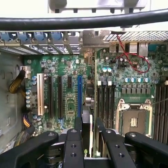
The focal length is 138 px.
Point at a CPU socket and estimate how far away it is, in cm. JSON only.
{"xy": [134, 118], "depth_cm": 29.1}
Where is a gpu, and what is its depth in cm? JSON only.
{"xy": [86, 138], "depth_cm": 13.7}
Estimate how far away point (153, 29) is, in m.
0.130
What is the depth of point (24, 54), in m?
0.275
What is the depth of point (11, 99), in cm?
25.0
